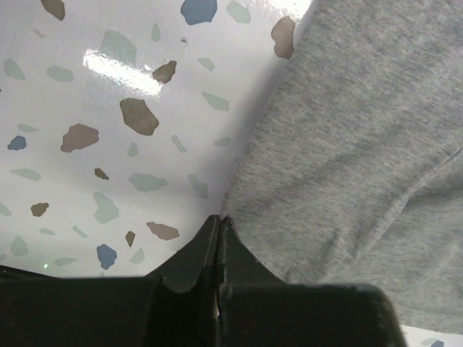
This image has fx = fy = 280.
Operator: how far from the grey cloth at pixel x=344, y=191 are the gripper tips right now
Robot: 0.075 metres
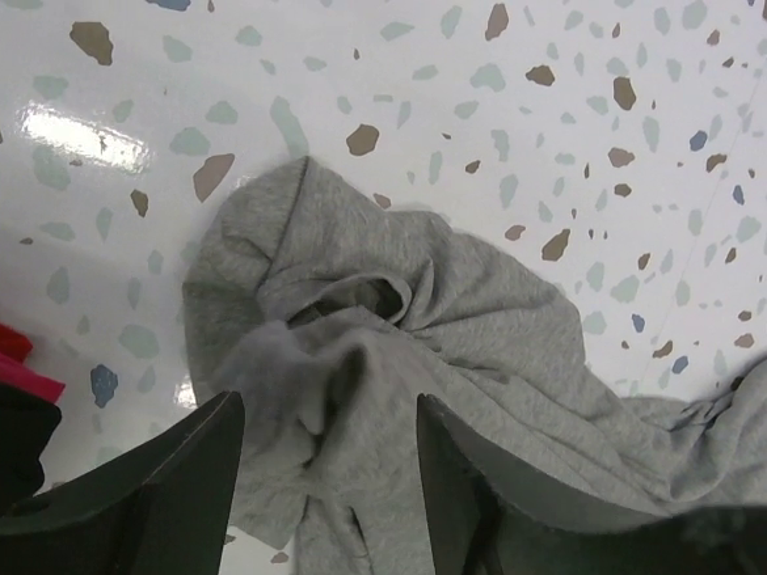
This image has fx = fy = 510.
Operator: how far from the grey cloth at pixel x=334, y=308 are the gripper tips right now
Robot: 0.121 metres
